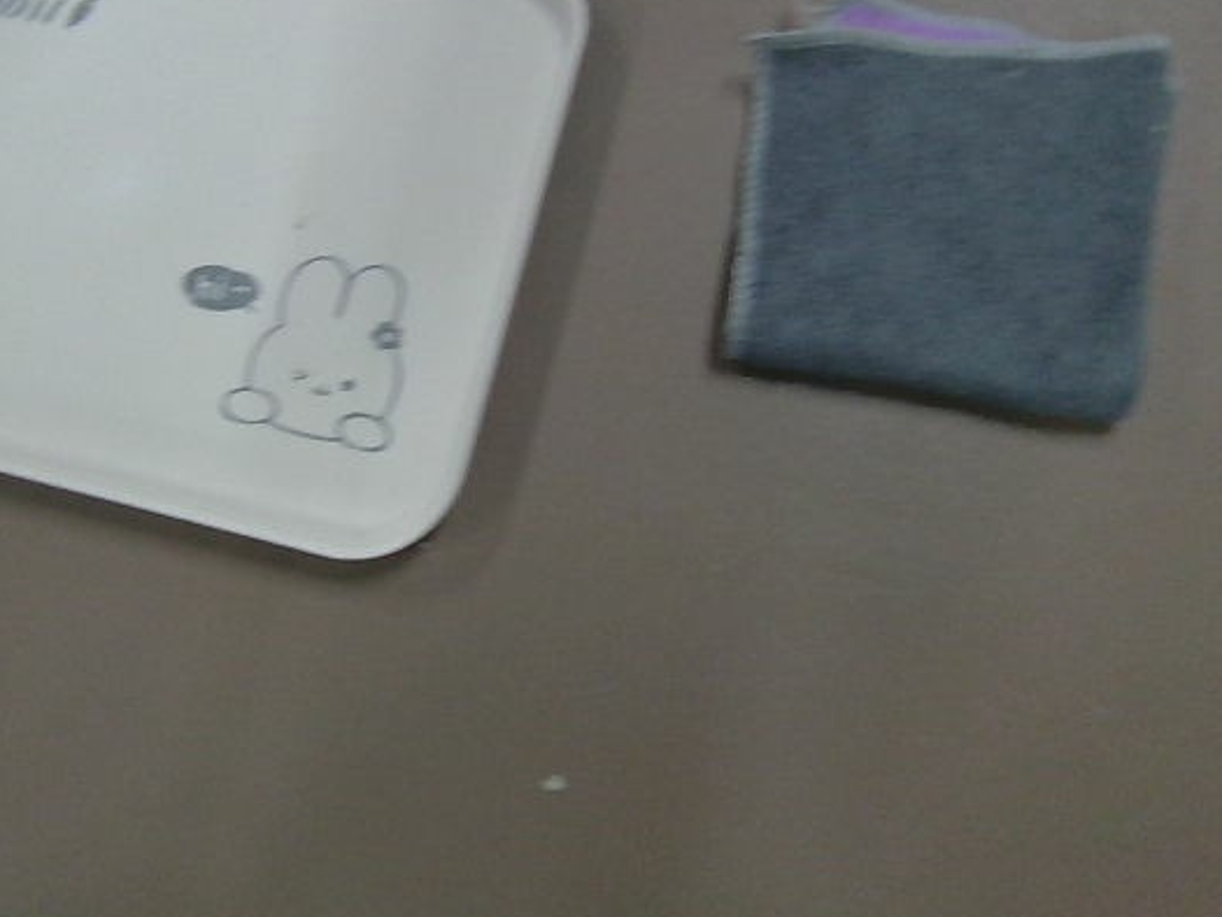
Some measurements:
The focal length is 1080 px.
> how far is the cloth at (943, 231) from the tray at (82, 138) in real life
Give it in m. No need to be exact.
Around 0.30 metres
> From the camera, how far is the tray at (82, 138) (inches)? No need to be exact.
Around 16 inches
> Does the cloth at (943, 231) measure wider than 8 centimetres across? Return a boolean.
True
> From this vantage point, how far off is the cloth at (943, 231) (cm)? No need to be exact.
Around 34 centimetres
